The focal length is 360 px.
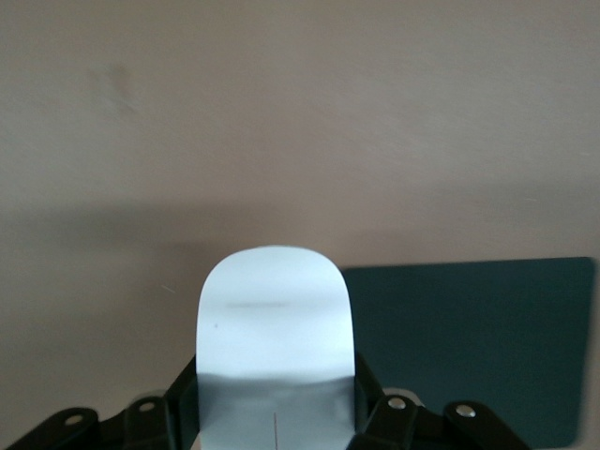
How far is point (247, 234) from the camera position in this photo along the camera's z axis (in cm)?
24.9

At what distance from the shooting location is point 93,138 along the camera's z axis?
231mm

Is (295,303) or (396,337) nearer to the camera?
(295,303)

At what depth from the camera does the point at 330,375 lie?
0.423ft

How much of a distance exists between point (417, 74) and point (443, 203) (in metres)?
0.089

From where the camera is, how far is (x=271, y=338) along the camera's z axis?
12.9 cm

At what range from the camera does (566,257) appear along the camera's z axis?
0.880 ft

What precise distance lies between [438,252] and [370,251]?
4.9cm

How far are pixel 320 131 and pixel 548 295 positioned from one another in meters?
0.212

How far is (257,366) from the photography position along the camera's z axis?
12.7 cm

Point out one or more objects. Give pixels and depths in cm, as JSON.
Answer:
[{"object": "white mouse", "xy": [274, 338], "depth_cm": 12.9}]

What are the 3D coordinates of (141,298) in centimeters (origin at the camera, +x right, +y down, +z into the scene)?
(-11.2, 4.8, 25.1)

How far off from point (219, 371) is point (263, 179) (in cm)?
14.2

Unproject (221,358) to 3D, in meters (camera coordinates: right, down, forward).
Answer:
(-0.029, 0.046, 0.128)

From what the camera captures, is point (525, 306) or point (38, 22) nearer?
point (38, 22)

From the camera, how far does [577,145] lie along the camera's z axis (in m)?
0.253

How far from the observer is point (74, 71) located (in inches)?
8.76

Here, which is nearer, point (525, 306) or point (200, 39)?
point (200, 39)
